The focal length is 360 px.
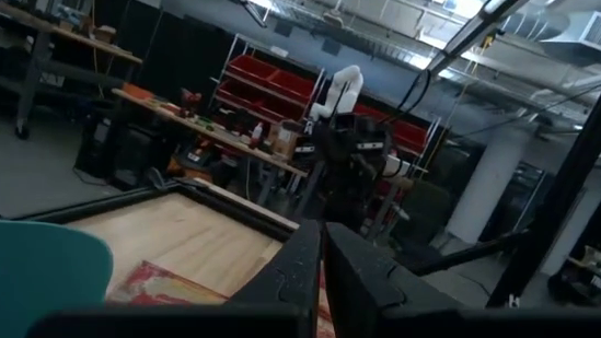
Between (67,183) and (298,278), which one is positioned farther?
(67,183)

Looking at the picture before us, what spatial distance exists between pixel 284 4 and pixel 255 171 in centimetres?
277.8

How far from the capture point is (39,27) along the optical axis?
303.4 centimetres

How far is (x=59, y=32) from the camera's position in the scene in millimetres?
3150

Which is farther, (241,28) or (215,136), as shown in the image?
(241,28)

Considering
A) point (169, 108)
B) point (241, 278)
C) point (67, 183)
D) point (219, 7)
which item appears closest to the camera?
point (241, 278)

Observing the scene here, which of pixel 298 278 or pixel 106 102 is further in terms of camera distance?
pixel 106 102

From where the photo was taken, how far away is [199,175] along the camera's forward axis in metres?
2.937

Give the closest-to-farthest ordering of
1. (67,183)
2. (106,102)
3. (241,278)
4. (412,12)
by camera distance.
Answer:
1. (241,278)
2. (67,183)
3. (106,102)
4. (412,12)

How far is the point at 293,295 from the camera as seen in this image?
0.202ft

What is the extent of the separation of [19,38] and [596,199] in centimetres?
699.6

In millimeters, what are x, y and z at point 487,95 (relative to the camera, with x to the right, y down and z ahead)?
(2533, -992, 4857)

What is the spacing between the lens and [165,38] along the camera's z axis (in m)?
4.199

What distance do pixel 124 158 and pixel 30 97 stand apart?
3.788 ft

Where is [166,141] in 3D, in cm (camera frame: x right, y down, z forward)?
(-116.0, -23.6, 304.8)

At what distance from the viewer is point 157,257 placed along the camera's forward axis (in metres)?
0.501

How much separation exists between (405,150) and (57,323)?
4117mm

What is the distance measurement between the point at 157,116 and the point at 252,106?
104.6 centimetres

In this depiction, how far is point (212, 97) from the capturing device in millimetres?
3879

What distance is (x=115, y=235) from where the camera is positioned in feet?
1.668

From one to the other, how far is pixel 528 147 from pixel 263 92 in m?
3.697

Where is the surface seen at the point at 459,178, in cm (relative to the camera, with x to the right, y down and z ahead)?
(213.9, 13.5, 482.0)

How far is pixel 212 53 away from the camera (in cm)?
420.2
